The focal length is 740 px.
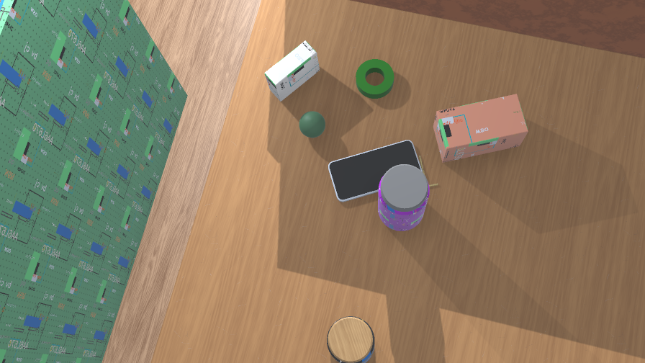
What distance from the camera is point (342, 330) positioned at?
1021mm

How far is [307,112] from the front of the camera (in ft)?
3.900

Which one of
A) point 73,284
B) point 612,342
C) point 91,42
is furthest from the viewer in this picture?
point 73,284

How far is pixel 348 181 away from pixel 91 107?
604 millimetres

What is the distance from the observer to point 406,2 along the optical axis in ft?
5.295

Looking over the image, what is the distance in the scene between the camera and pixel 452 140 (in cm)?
112.1

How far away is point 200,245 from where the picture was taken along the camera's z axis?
1.176m

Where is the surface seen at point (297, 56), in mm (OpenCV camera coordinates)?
(-39, -198, 1177)

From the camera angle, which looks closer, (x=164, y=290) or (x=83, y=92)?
(x=83, y=92)

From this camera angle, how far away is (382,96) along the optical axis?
1.219 metres

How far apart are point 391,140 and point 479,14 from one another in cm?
52.9

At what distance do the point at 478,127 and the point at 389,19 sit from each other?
267mm

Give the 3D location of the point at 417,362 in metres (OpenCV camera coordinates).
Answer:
(0.141, 0.270, 1.106)

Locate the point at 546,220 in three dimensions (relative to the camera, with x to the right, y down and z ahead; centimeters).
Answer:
(34.7, 6.0, 115.1)

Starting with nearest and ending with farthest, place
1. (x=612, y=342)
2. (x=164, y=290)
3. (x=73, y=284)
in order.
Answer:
(x=612, y=342), (x=73, y=284), (x=164, y=290)

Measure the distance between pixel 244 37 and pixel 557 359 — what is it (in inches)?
51.39

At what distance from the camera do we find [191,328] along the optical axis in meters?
1.142

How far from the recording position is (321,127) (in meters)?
1.182

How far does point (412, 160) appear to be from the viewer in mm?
1182

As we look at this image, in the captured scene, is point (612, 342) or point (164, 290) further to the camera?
point (164, 290)

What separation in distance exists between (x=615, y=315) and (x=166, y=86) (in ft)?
3.942

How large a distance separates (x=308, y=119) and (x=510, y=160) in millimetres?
327

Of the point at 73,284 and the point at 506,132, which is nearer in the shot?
the point at 506,132
